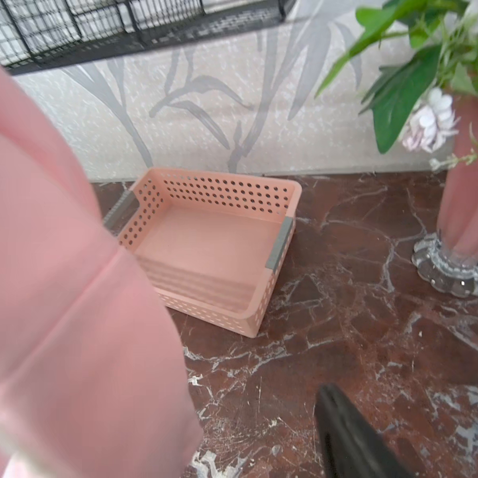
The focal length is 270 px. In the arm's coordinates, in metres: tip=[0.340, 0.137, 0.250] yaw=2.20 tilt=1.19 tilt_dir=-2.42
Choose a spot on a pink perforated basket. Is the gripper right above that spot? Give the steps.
Pink perforated basket: at (217, 248)
Going straight down, the gripper lands at: (295, 458)
Offset right in the picture ~ -0.096 m
Offset up in the picture ~ 0.265 m
Picture right, in the arm's axes = (cos(yaw), sin(yaw)) = (cos(2.20), sin(2.20)) = (-0.589, 0.808)
Picture up, in the arm's axes = (-sin(yaw), cos(yaw)) = (-0.808, -0.589)
Move = offset right * picture right + offset up * picture up = -0.096 * (-0.589, 0.808) + 0.265 * (-0.808, -0.589) = (-0.158, -0.234) m
Goal = tip + move = (0.340, 0.137) + (-0.158, -0.234) = (0.182, -0.097) m
Length of the move = sqrt((-0.158)**2 + (-0.234)**2) = 0.282 m
Lined up (within 0.02 m)? 0.282 >= 0.02, so no
